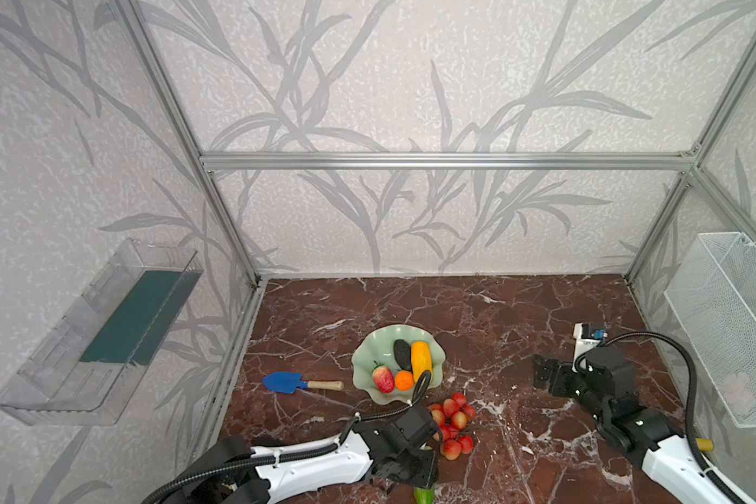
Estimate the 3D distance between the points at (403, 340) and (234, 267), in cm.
57.3
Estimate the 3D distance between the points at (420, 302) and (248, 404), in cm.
52.9
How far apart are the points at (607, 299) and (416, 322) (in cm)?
57.7
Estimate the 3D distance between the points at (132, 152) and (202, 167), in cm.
18.2
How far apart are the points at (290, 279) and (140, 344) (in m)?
0.63
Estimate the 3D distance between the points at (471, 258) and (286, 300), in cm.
57.4
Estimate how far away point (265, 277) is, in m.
1.26
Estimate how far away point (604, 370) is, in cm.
60.3
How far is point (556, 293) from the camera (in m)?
1.21
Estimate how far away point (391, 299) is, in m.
1.19
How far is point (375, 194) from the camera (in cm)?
106.1
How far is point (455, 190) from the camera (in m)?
1.06
